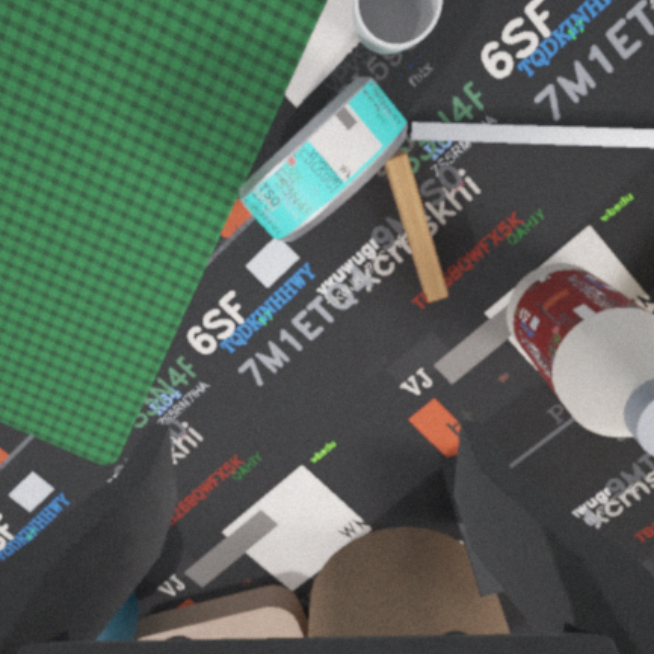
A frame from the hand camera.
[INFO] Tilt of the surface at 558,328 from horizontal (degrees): 90
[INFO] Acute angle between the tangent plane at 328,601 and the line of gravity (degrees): 1
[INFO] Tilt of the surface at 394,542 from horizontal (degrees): 89
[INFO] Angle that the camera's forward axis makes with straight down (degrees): 19
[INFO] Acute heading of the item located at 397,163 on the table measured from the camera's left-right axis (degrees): 71
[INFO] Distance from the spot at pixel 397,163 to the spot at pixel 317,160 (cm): 7.0
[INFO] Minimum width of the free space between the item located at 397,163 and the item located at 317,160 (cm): 0.5
